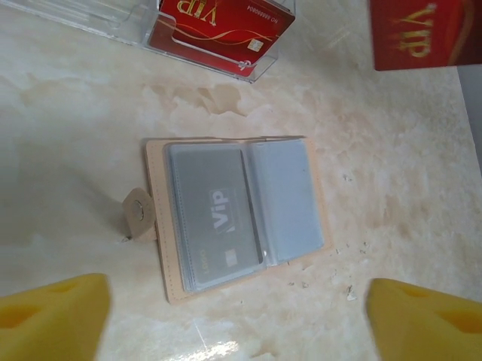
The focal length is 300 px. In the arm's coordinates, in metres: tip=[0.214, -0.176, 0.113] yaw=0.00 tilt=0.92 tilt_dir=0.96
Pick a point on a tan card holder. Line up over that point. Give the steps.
Tan card holder: pixel (156, 173)
Going straight down, the gripper lands at: (134, 275)
Error right in the picture ≈ 0.006 m
Error up in the picture ≈ 0.062 m
Picture right, in the arm's axes = (cos(yaw), sin(yaw)) = (cos(0.00), sin(0.00)) = (1.000, 0.000)
Picture up, in the arm's axes = (-sin(yaw), cos(yaw)) = (0.000, 1.000)
Move = error right × picture right + error up × picture up = 0.006 × (1.000, 0.000) + 0.062 × (0.000, 1.000) = (0.006, 0.062) m
Goal = tip + move = (0.214, -0.176) + (0.006, 0.062) = (0.220, -0.114) m
Distance to move = √(0.006² + 0.062²) = 0.062 m
Lined up already (within 0.02 m)? 0.062 ≥ 0.02, so no
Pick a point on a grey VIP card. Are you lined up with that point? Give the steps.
Grey VIP card: pixel (215, 218)
Going straight down, the gripper lands at: (134, 275)
Error right in the picture ≈ 0.048 m
Error up in the picture ≈ 0.037 m
Picture right, in the arm's axes = (cos(yaw), sin(yaw)) = (cos(0.00), sin(0.00)) = (1.000, 0.000)
Picture up, in the arm's axes = (-sin(yaw), cos(yaw)) = (0.000, 1.000)
Move = error right × picture right + error up × picture up = 0.048 × (1.000, 0.000) + 0.037 × (0.000, 1.000) = (0.048, 0.037) m
Goal = tip + move = (0.214, -0.176) + (0.048, 0.037) = (0.262, -0.139) m
Distance to move = √(0.048² + 0.037²) = 0.061 m
Lined up (within 0.02 m)? 0.061 ≥ 0.02, so no
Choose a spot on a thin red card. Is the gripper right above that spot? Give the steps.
Thin red card: pixel (422, 34)
Going straight down, the gripper lands at: (134, 275)
Error right in the picture ≈ 0.078 m
Error up in the picture ≈ 0.112 m
Picture right, in the arm's axes = (cos(yaw), sin(yaw)) = (cos(0.00), sin(0.00)) = (1.000, 0.000)
Picture up, in the arm's axes = (-sin(yaw), cos(yaw)) = (0.000, 1.000)
Move = error right × picture right + error up × picture up = 0.078 × (1.000, 0.000) + 0.112 × (0.000, 1.000) = (0.078, 0.112) m
Goal = tip + move = (0.214, -0.176) + (0.078, 0.112) = (0.292, -0.064) m
Distance to move = √(0.078² + 0.112²) = 0.136 m
Lined up (within 0.02 m)? 0.136 ≥ 0.02, so no
